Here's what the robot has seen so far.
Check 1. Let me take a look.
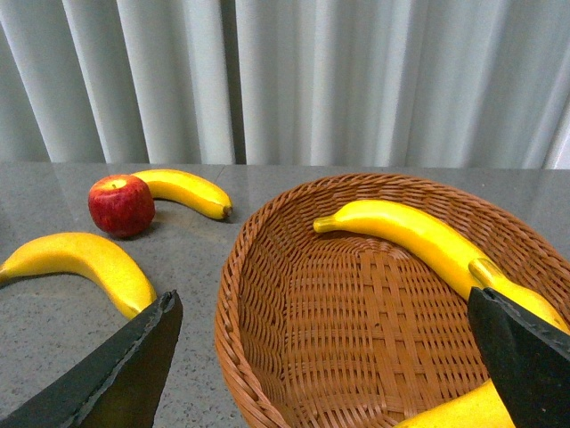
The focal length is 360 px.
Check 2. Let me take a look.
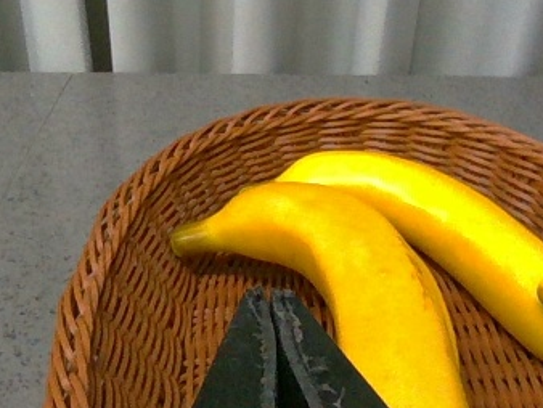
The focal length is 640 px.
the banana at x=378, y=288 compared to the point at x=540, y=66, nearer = the banana at x=378, y=288
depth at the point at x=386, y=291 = 23.7 cm
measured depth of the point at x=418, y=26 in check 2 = 60.2 cm
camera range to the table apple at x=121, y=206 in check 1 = 38.3 cm
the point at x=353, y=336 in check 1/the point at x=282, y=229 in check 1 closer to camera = the point at x=353, y=336 in check 1
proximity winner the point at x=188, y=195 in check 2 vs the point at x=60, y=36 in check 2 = the point at x=188, y=195 in check 2
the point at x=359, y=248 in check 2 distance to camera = 25.4 cm
